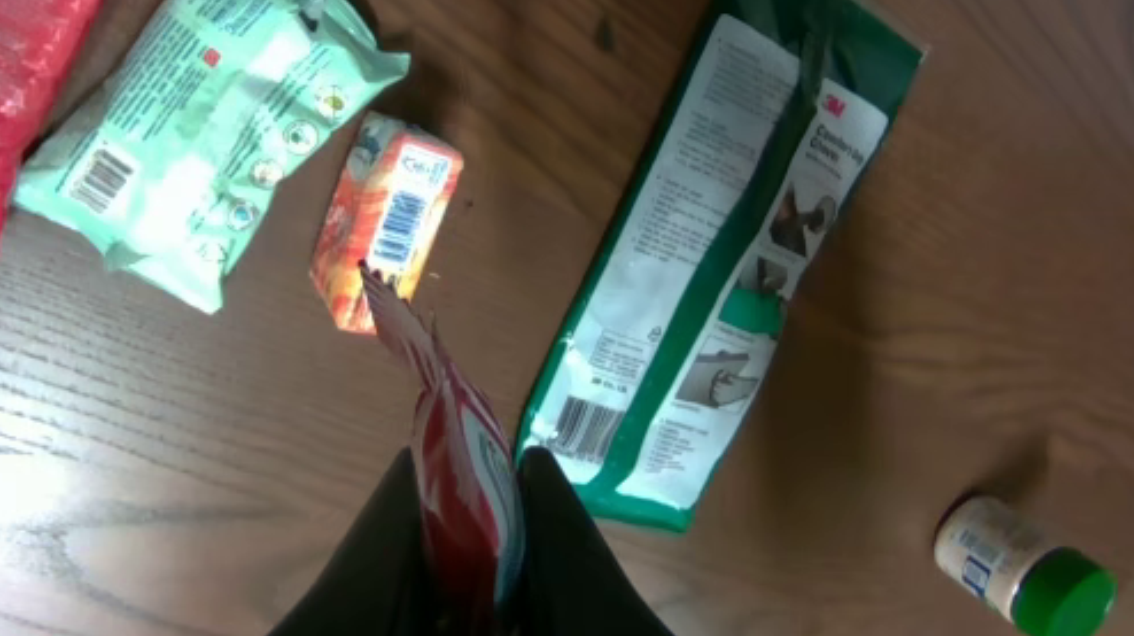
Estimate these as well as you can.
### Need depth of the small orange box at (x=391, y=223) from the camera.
Roughly 26.2 cm.

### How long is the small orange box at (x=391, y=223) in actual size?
Roughly 7.7 cm.

